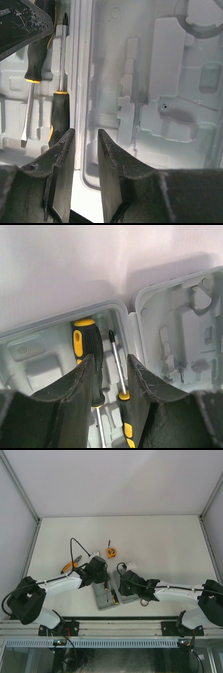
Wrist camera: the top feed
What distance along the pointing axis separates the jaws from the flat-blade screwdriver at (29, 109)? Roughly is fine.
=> 2 in
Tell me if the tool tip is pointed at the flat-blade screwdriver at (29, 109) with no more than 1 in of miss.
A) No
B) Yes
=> A
